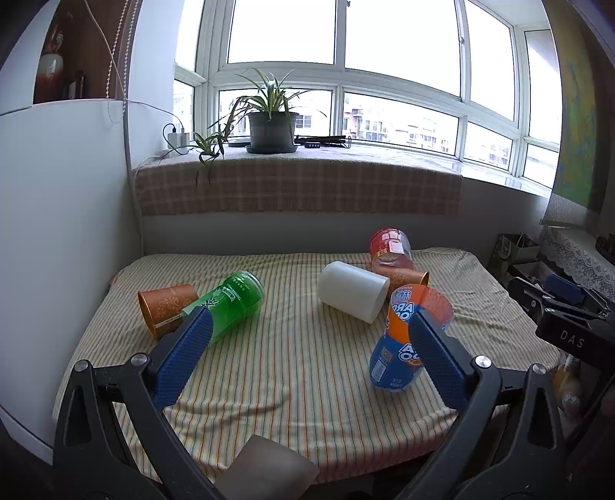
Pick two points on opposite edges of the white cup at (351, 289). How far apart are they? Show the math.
True size ≈ 6.7 cm
Edge pixels: (344, 311), (359, 268)
Size in the image = √((359 − 344)² + (311 − 268)²) = 46 px
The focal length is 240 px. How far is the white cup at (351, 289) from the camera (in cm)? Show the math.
Depth = focal length × true size ÷ size in the image = 240 × 6.7 ÷ 46 = 35.0 cm
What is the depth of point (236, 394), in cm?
22.5
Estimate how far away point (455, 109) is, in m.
1.15
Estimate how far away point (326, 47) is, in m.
0.96
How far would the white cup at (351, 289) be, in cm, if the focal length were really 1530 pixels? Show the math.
Depth = focal length × true size ÷ size in the image = 1530 × 6.7 ÷ 46 = 222.8 cm
